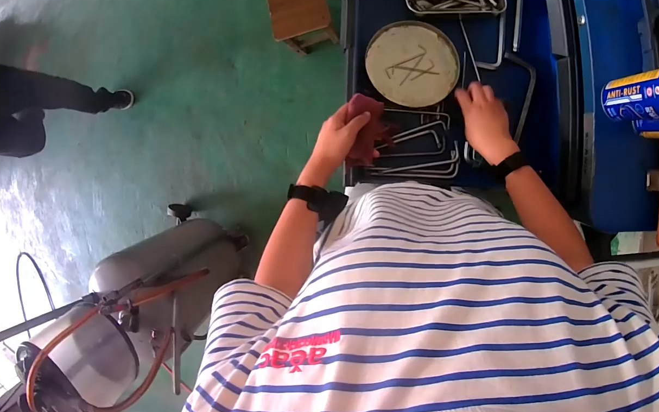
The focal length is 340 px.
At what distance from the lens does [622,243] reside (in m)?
0.724

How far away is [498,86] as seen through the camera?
0.557 m

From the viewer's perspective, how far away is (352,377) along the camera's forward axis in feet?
0.569

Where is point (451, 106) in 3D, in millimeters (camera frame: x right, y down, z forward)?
(222, -184, 566)

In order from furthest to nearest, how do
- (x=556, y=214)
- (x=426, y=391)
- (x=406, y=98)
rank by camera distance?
(x=406, y=98) → (x=556, y=214) → (x=426, y=391)

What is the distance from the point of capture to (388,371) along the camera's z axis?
17.1 centimetres

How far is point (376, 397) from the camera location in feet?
0.525

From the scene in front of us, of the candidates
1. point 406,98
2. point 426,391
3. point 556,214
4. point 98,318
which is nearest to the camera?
point 426,391

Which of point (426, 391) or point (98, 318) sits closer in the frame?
point (426, 391)

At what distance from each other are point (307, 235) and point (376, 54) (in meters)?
0.360

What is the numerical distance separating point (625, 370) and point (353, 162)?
17.77 inches

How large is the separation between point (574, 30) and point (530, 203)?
1.038 feet

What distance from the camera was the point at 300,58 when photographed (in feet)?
4.233

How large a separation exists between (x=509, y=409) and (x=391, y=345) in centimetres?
8.1

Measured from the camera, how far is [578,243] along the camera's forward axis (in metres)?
0.344

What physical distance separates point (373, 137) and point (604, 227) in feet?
1.322

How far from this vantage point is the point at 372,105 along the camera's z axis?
0.514 m

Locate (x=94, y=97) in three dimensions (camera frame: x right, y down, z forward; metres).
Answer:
(-1.277, -0.557, 1.393)

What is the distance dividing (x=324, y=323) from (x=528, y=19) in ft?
2.187

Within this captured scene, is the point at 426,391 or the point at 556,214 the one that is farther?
the point at 556,214

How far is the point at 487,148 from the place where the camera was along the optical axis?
45.9cm

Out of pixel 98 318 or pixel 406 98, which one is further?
pixel 98 318

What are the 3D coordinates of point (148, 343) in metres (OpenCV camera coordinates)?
(-0.543, 0.405, 0.823)
